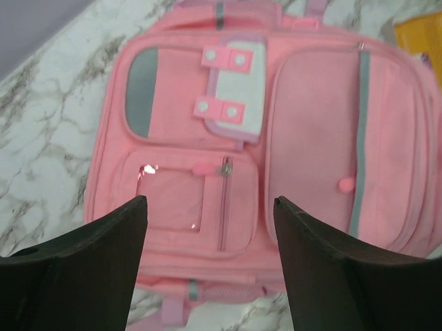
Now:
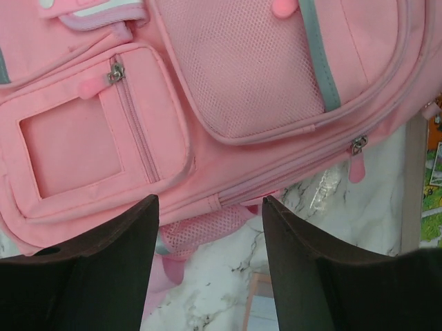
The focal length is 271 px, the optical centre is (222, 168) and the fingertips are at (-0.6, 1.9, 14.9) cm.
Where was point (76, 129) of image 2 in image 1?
[178, 189]
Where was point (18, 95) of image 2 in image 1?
[149, 149]
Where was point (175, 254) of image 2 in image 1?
[197, 303]
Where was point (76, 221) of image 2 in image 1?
[148, 252]
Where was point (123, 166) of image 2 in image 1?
[201, 229]
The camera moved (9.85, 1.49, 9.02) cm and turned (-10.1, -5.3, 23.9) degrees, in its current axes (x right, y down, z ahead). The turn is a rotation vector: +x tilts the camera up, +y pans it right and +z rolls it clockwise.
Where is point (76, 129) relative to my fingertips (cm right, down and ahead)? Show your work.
Same point in image 1: (178, 189)
Lens distortion: small
Corrected for the turn = (178, 189) rotated by (10.1, 5.3, -23.9) degrees = (205, 153)
Shift in x = 205 − 76 = 129 px
Pixels from centre = 205 − 222 = -17 px
Depth = (focal length × move right − pixels from centre × move ahead) / shift = (271 × 9.85 − (-17) × 9.02) / 129 = (2669.35 − (-153.34)) / 129 = 2822.69 / 129 = 21.9 cm
Right of the camera ≈ -12.0 cm
Down from the camera ≈ -3.2 cm
Offset = (right, down, depth) − fingertips = (-12.0, -3.2, 21.9) − (-0.6, 1.9, 14.9) = (-11.4, -5.1, 7.0) cm
Would closing now pinch that exact spot? no
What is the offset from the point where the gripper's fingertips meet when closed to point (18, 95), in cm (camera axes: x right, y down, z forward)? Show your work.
Same point in image 1: (149, 149)
Lens distortion: small
Corrected for the turn = (149, 149) rotated by (10.1, 5.3, -23.9) degrees = (162, 129)
Shift in x = 162 − 18 = 144 px
Pixels from centre = 162 − 222 = -60 px
Depth = (focal length × move right − pixels from centre × move ahead) / shift = (271 × 9.85 − (-60) × 9.02) / 144 = (2669.35 − (-541.2)) / 144 = 3210.55 / 144 = 22.3 cm
Right of the camera ≈ -17.1 cm
Down from the camera ≈ -6.1 cm
Offset = (right, down, depth) − fingertips = (-17.1, -6.1, 22.3) − (-0.6, 1.9, 14.9) = (-16.5, -8.0, 7.4) cm
Would closing now pinch that exact spot? no
